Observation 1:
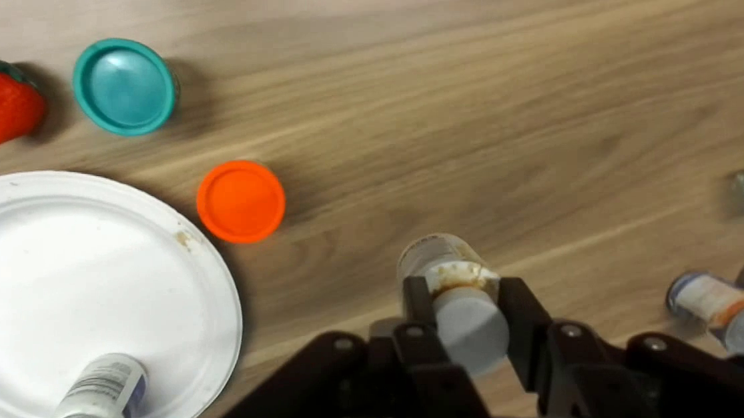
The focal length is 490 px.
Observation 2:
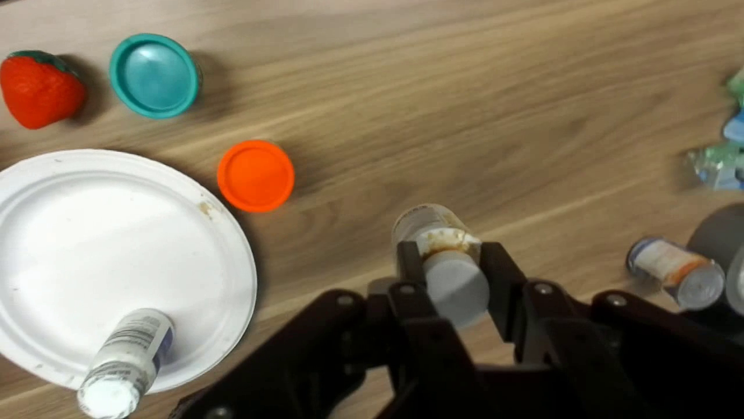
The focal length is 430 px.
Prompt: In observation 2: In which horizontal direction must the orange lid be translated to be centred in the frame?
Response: Right

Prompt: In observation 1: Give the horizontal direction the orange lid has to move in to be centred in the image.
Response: Right

